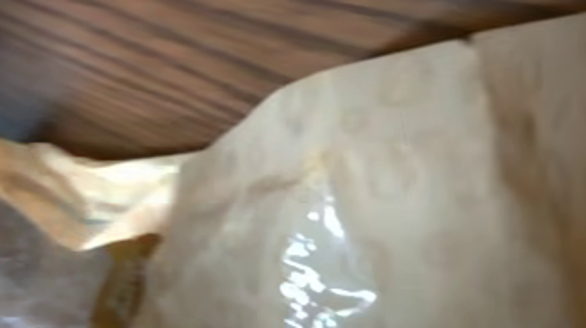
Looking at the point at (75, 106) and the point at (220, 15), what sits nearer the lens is the point at (220, 15).
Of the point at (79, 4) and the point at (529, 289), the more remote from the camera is the point at (79, 4).
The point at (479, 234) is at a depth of 0.08m.
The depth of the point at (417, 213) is 0.08m.
